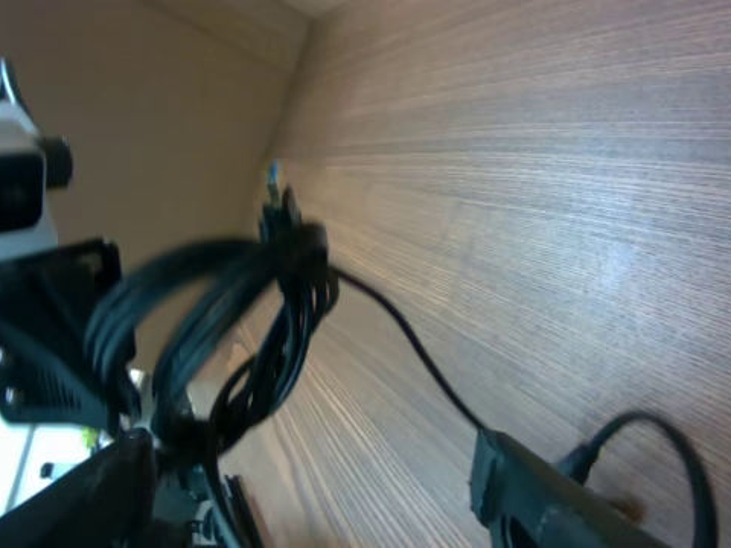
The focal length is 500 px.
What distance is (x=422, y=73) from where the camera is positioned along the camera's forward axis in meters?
0.563

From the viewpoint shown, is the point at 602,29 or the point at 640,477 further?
the point at 602,29

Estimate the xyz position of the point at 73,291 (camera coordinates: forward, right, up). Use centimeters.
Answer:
(20.2, -12.6, -0.8)

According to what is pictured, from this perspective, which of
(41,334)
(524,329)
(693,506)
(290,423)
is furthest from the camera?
(290,423)

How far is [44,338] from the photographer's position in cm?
18.1

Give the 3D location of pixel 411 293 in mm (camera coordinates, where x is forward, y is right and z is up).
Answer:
(475, 43, -18)

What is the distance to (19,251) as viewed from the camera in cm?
20.8

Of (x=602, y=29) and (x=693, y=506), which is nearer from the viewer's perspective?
(x=693, y=506)

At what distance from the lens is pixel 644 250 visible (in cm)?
30.6

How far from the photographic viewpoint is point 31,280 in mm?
200

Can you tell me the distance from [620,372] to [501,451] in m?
0.248

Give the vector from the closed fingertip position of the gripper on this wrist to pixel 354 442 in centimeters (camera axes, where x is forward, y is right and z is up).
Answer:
(39.5, -0.3, -13.2)

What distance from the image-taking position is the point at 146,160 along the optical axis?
35.03 inches

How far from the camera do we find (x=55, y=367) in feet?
0.580

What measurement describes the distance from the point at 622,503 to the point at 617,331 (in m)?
0.095

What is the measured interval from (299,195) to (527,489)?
724mm

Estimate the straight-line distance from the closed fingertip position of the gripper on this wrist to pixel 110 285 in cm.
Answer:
19.1

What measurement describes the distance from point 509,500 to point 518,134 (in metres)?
0.378

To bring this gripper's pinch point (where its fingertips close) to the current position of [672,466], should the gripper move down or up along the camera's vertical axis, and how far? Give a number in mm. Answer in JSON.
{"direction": "down", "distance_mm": 63}

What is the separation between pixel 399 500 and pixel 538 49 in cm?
39.3

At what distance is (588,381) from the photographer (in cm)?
31.2

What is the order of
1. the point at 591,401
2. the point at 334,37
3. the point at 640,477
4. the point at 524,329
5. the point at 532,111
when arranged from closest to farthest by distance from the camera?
the point at 640,477 → the point at 591,401 → the point at 524,329 → the point at 532,111 → the point at 334,37

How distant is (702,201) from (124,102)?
87.8cm

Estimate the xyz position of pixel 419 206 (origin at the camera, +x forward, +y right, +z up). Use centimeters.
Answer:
(50.2, 5.3, 6.8)

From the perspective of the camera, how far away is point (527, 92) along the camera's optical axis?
1.376ft

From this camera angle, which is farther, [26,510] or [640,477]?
[640,477]

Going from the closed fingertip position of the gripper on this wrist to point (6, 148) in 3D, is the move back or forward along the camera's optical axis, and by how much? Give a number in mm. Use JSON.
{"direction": "forward", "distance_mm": 80}
